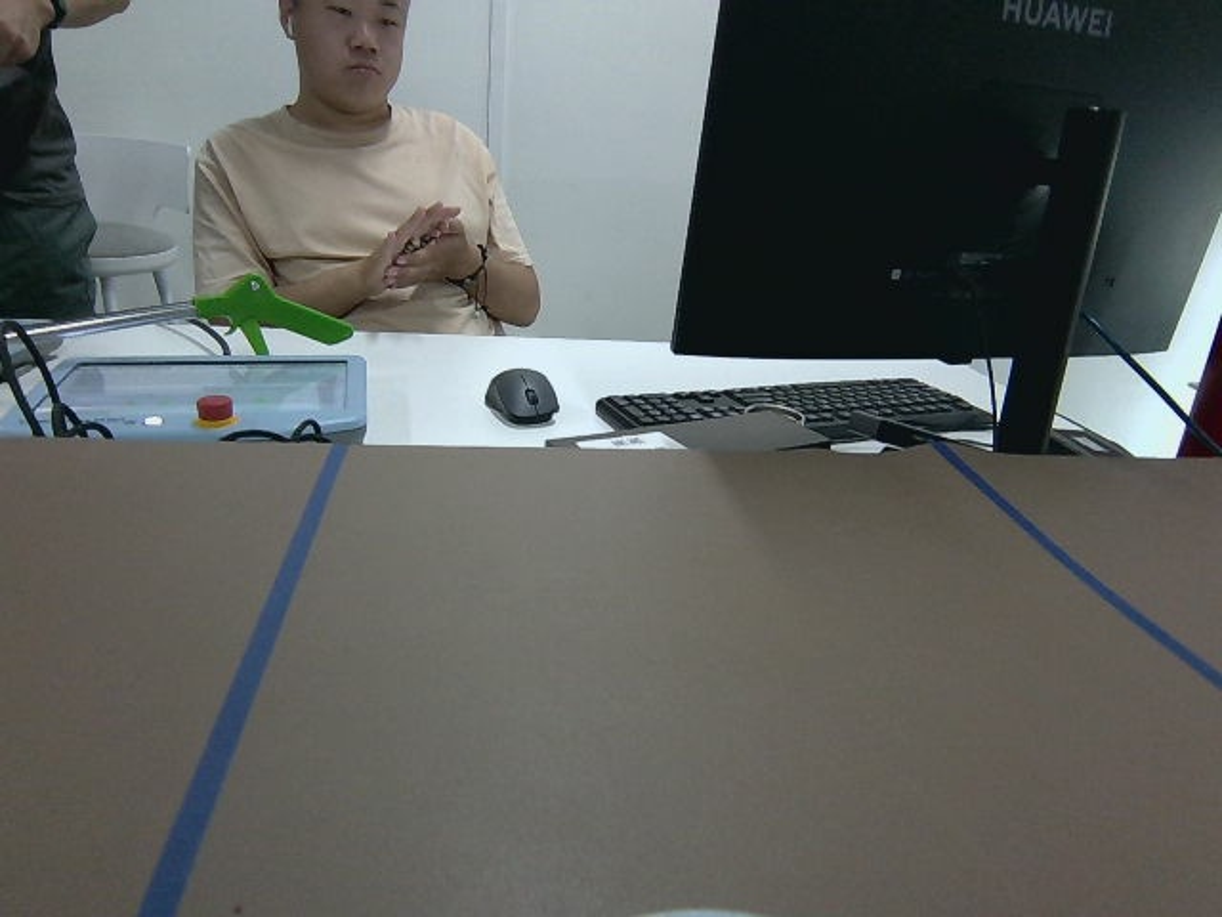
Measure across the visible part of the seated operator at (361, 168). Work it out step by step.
Real span ≈ 46.3 cm
Opposite edges: (195, 168), (495, 168)
Span in pixels = 495 - 195 = 300 px
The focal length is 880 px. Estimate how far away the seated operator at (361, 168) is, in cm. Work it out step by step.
Depth = focal length · real span / span in pixels = 880 · 46.3 / 300 = 135.8 cm
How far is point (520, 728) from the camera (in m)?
0.321
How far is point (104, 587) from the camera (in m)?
0.386
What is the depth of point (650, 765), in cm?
30.9
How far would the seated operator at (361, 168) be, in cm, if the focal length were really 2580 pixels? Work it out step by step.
Depth = focal length · real span / span in pixels = 2580 · 46.3 / 300 = 398.2 cm
